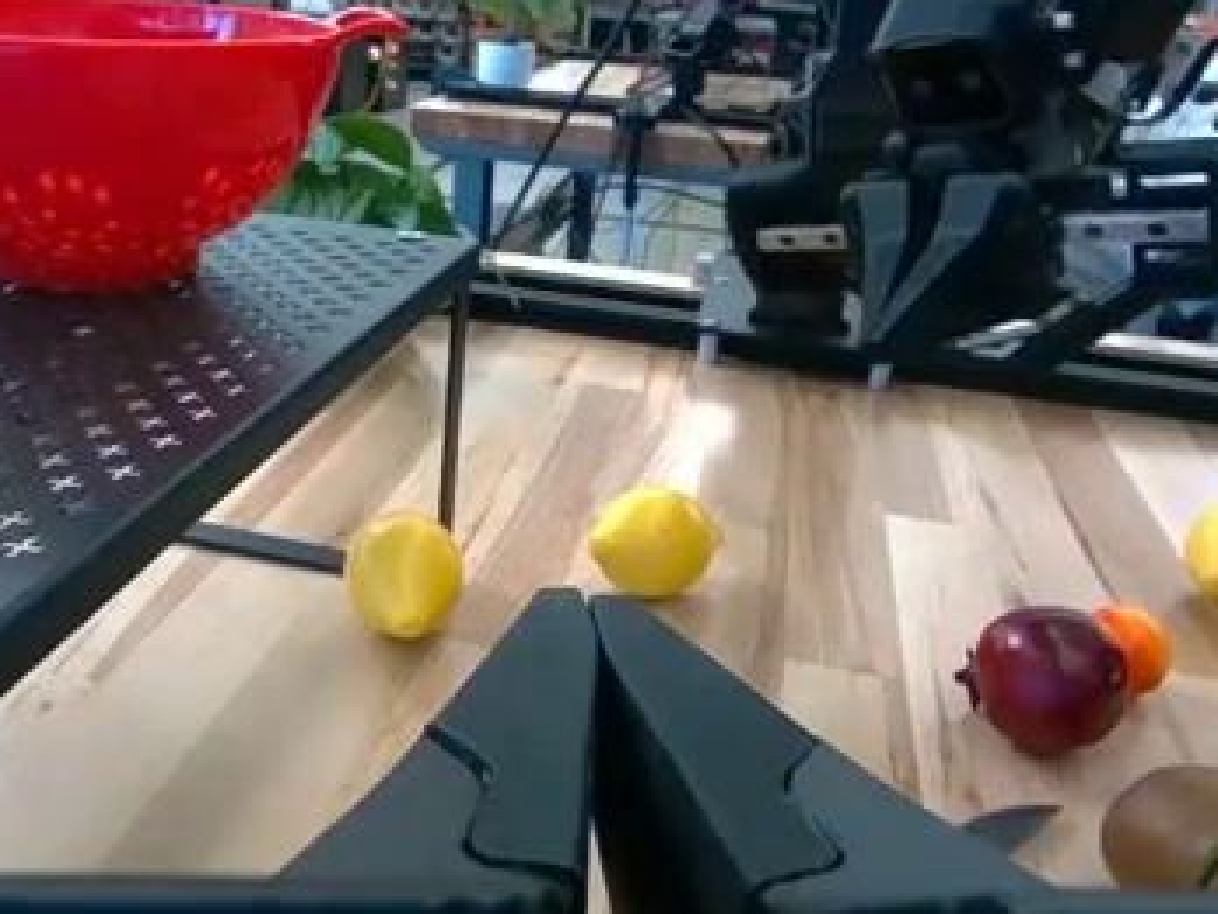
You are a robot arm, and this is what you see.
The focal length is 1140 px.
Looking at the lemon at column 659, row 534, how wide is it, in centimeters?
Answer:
I'd say 4.6 centimeters.
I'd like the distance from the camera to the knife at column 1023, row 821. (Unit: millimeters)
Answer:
The camera is 346 millimeters from the knife at column 1023, row 821.
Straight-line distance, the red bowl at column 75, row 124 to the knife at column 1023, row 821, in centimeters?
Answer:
Looks like 33.4 centimeters.
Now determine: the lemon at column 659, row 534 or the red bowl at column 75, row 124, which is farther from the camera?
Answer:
That's the lemon.
